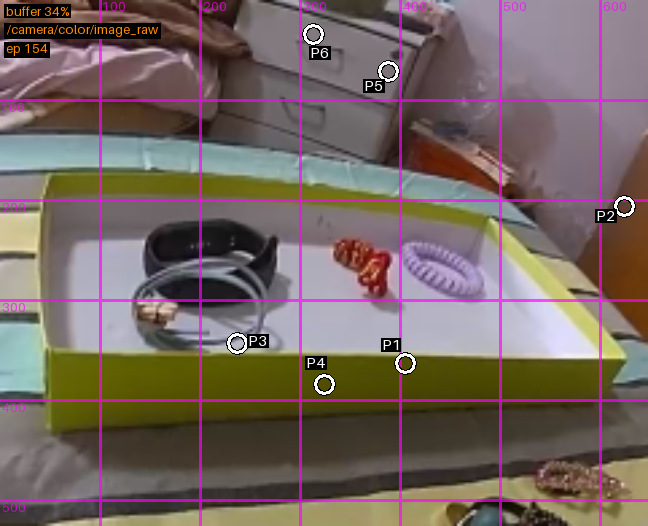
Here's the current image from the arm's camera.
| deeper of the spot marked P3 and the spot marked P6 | the spot marked P6 |
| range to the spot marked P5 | 123.6 cm |
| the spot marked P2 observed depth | 148.2 cm |
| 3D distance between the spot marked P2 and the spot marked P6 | 89.8 cm |
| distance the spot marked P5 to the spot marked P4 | 112.5 cm |
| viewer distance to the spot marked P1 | 22.5 cm |
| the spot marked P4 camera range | 21.8 cm |
